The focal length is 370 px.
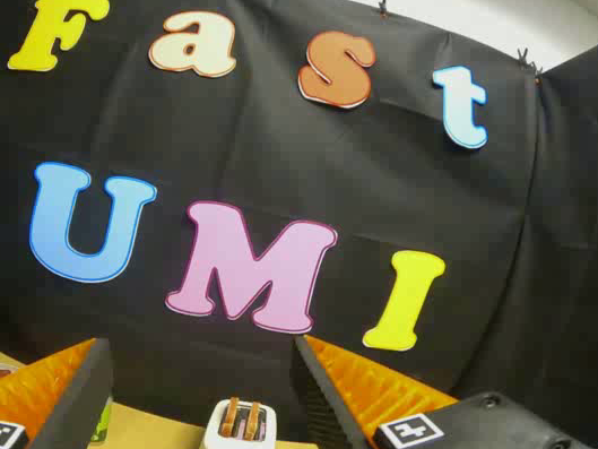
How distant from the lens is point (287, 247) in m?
0.859

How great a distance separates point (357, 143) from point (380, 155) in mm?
68

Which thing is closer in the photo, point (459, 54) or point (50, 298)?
point (50, 298)

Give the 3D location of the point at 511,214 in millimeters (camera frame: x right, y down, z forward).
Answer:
(640, -17, 971)

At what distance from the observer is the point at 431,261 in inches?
36.14

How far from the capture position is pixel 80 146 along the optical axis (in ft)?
2.571

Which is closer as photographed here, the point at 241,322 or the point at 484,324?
the point at 241,322

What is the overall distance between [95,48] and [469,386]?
5.090 feet

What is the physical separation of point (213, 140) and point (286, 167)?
0.624 feet

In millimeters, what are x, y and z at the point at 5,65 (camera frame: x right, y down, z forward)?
(-844, -542, 738)

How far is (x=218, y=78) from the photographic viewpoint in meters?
0.846

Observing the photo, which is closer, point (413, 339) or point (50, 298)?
point (50, 298)

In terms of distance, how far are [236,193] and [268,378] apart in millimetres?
524

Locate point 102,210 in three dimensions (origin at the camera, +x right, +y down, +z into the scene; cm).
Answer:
(-46.3, -3.1, 79.0)

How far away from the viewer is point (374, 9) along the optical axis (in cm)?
93.2

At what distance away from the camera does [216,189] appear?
838 mm

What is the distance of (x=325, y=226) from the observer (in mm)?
874

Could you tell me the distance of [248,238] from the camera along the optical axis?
846mm

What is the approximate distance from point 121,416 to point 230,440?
344mm

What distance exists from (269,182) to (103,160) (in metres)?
0.412

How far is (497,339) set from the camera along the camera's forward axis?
3.000 feet
